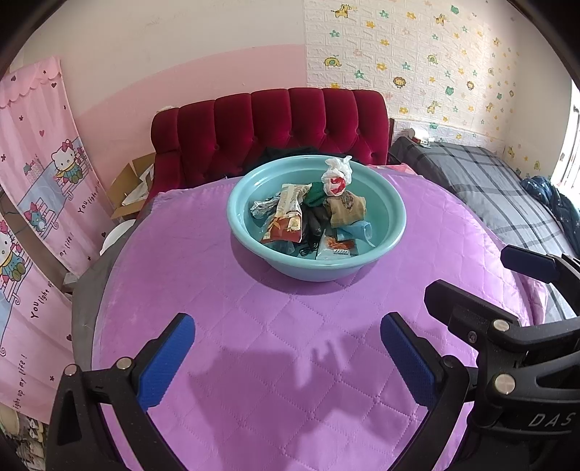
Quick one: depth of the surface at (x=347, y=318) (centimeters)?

29.3 centimeters

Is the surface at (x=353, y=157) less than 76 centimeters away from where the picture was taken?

No

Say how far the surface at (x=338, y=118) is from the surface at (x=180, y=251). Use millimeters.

980 millimeters

